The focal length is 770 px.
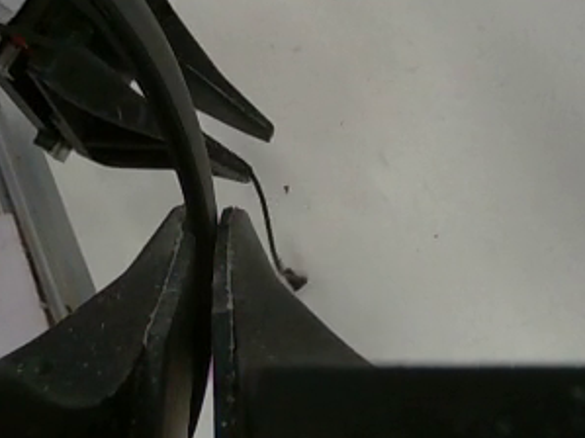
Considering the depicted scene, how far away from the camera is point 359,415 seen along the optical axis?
35mm

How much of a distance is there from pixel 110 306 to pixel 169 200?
0.43m

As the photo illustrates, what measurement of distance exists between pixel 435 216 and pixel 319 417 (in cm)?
42.7

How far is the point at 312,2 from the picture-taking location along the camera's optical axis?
0.52 meters

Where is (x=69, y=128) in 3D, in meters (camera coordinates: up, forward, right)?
(0.040, 0.332, -0.099)

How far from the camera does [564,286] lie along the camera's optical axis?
419 mm

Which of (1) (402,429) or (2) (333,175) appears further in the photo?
(2) (333,175)

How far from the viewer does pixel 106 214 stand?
0.54m

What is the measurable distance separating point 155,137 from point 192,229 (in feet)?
0.73

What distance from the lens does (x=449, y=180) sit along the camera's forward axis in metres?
0.46

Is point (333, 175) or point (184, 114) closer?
point (184, 114)

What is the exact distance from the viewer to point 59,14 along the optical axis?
0.29m

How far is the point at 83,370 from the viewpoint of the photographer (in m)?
0.07

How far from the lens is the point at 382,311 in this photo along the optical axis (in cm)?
45.0

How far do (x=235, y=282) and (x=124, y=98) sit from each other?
22.9 centimetres

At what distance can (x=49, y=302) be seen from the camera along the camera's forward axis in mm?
532

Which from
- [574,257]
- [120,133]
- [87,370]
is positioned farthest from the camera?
[574,257]

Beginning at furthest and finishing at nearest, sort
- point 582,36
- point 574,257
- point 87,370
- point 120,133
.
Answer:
1. point 582,36
2. point 574,257
3. point 120,133
4. point 87,370

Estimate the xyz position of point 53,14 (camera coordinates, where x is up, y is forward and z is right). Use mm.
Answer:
(80, 288, -93)

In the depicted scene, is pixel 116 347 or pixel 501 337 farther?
pixel 501 337

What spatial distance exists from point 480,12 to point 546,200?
0.13 meters

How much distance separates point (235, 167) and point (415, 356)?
159 millimetres

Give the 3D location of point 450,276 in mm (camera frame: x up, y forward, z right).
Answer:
(-31, 441, 88)
